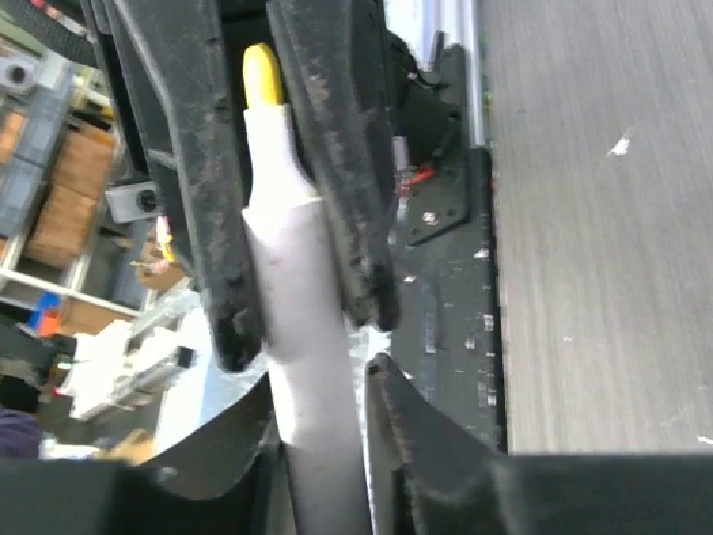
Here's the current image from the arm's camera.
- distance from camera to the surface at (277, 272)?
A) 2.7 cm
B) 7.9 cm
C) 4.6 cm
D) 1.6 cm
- B)
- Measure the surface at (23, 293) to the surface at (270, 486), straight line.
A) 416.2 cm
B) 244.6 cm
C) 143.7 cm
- A)
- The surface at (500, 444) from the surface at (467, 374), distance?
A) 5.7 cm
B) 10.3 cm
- A)
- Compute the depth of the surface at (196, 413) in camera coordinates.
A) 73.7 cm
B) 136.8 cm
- A)
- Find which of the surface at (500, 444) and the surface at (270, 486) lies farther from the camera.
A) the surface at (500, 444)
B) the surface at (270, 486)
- A)
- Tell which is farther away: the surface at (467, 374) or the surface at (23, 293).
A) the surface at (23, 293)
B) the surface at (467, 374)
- A)
